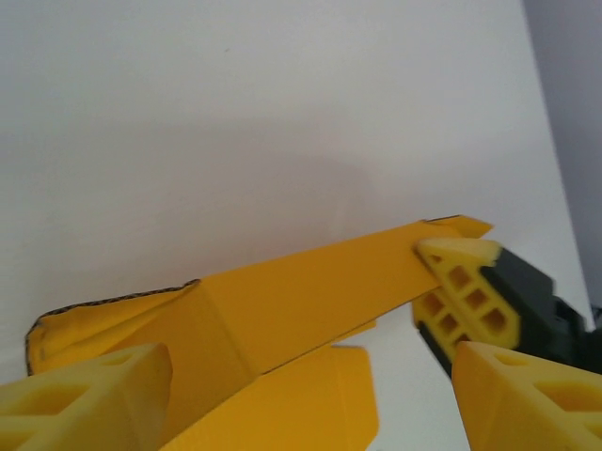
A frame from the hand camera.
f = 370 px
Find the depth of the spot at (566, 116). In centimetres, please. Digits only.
56

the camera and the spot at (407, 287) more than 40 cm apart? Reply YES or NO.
NO

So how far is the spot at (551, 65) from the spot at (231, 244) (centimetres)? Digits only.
59

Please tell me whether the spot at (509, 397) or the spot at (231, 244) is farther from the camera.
spot at (231, 244)

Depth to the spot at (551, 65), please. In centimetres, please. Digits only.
56

